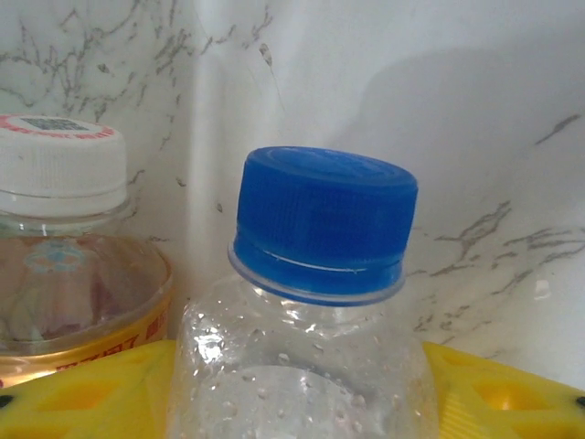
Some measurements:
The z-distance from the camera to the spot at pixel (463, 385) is 6.9 cm.
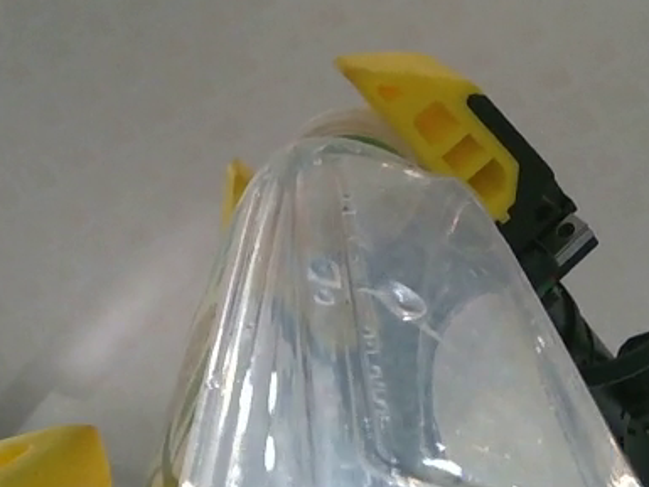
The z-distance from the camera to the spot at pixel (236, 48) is 65.4 cm.
